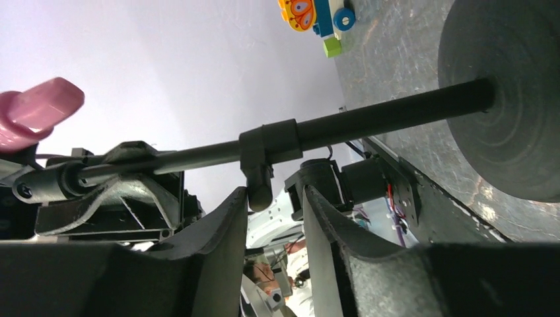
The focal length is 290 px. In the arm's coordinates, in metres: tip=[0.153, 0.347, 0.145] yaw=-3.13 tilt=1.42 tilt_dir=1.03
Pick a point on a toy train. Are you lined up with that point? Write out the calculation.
Toy train: pixel (310, 14)
Going straight down, the gripper lands at: (504, 128)
Gap right in the picture ≈ -0.108 m
Gap up in the picture ≈ -0.282 m (as if seen from straight overhead; perspective puts the point's pixel above the landing spot)
Picture right, in the arm's axes = (cos(yaw), sin(yaw)) = (cos(-3.13), sin(-3.13)) = (-1.000, -0.012)
Picture up, in the arm's axes = (-sin(yaw), cos(yaw)) = (0.012, -1.000)
Move = gap right × picture right + gap up × picture up = -0.108 × (-1.000, -0.012) + (-0.282) × (0.012, -1.000) = (0.105, 0.283) m
Target = tip + move = (0.153, 0.347) + (0.105, 0.283) = (0.258, 0.630) m
Distance to move = √(0.105² + 0.283²) = 0.302 m
Lined up (within 0.02 m)? 0.302 ≥ 0.02, so no
